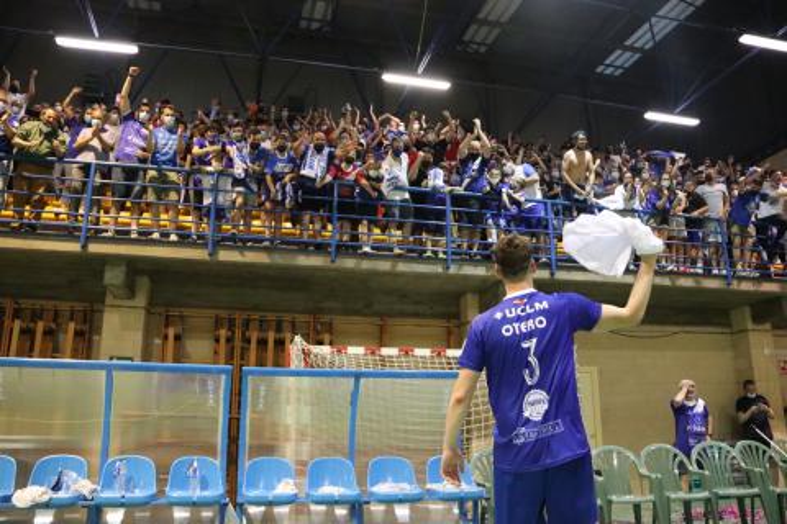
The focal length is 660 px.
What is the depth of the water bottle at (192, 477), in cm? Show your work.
Edge pixels: (193, 457), (194, 496)
Actual size ≈ 33.1 cm
Apparent size = sqrt((194 - 193)^2 + (496 - 457)^2) = 39 px
Depth = focal length * actual size / apparent size = 660 * 33.1 / 39 = 560.2 cm
